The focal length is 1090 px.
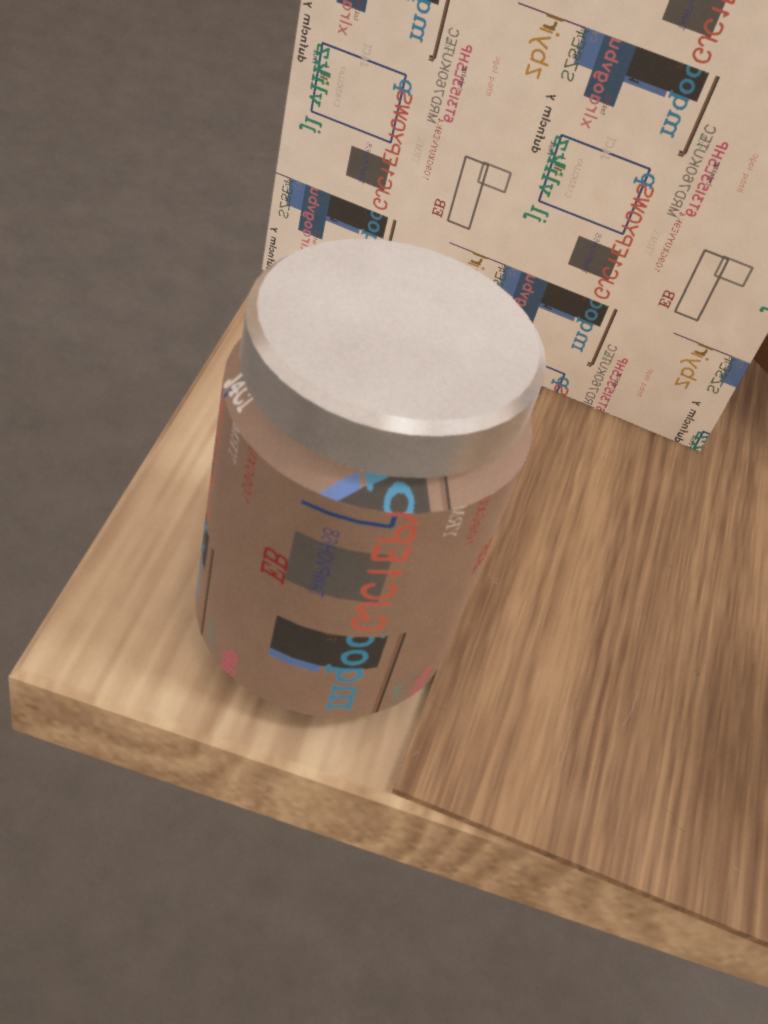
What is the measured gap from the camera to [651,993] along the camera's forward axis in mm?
1149

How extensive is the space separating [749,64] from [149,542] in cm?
20.4

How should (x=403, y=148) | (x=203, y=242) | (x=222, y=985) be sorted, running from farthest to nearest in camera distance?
(x=203, y=242)
(x=222, y=985)
(x=403, y=148)

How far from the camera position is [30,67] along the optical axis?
2203 mm

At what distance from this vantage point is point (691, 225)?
0.319 meters

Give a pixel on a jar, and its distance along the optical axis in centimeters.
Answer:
(360, 471), 20.8 centimeters

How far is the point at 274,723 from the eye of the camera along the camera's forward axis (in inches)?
10.45

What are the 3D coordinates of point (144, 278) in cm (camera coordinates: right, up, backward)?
(-39.7, 38.8, -180.7)

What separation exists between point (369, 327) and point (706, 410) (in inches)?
7.06

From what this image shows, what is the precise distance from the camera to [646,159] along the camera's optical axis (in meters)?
0.312

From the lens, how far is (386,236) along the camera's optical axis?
1.181ft

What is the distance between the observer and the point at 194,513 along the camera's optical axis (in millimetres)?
307

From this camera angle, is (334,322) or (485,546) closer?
(334,322)

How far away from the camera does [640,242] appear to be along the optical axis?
0.328 m

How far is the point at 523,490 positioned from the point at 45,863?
0.941 m

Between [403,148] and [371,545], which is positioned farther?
[403,148]

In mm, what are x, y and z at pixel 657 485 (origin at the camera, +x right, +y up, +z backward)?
(88, 9, -352)

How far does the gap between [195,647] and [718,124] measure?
19.9 centimetres
